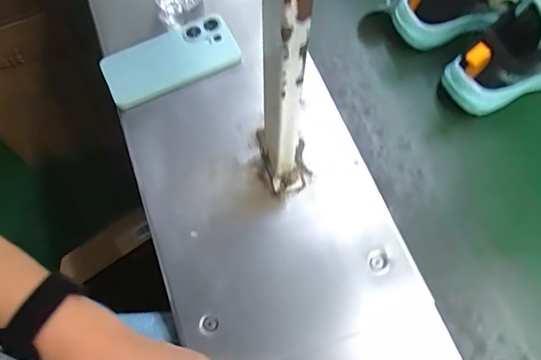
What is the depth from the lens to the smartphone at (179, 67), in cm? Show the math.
Edges: (108, 86), (233, 35)
Actual size parallel to the image plane ~ 16.3 cm
Size in pixels = sqrt((233 - 108)**2 + (86 - 35)**2) = 135 px
Focal length ~ 440 px
Distance = focal length * actual size / size in pixels = 440 * 16.3 / 135 = 53.1 cm
